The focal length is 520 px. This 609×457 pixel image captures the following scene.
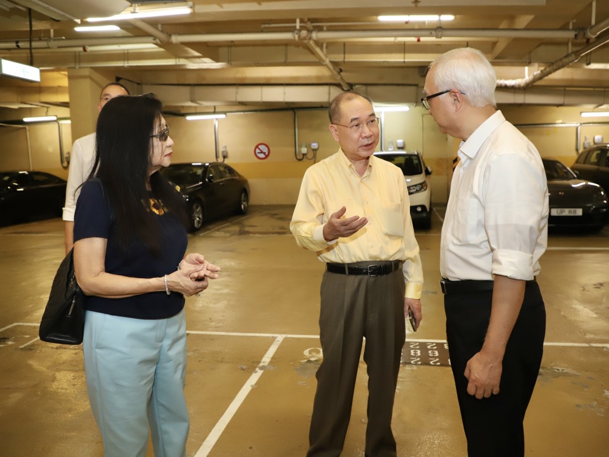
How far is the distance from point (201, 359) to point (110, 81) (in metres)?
8.86

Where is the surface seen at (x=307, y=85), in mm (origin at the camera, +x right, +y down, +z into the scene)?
(75, -3614, 13180)

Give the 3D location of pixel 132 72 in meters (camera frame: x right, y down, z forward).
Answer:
(-4.01, -3.64, 12.20)

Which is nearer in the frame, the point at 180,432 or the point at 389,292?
the point at 180,432

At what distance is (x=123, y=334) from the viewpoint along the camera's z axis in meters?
1.72

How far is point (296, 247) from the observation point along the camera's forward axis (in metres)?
8.37

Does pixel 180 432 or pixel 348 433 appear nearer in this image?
pixel 180 432

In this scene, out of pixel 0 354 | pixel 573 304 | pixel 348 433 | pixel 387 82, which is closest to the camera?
pixel 348 433

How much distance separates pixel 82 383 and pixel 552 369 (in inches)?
124

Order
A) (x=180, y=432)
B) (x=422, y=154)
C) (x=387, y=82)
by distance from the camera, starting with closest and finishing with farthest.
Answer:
(x=180, y=432)
(x=387, y=82)
(x=422, y=154)

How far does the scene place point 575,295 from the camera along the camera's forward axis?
5.36 meters

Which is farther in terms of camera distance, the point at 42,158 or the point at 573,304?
the point at 42,158

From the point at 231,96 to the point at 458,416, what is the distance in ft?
36.8

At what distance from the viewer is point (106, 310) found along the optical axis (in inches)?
68.0

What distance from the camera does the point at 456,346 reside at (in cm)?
175

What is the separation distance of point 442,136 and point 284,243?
27.4 ft

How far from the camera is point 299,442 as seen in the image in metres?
2.72

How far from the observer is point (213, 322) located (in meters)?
4.72

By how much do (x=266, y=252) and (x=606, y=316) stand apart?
466cm

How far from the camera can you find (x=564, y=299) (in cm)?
520

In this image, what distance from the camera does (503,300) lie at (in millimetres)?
1494

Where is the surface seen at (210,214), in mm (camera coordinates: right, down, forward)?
(-1949, -292, 10843)

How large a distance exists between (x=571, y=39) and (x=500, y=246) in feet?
28.7
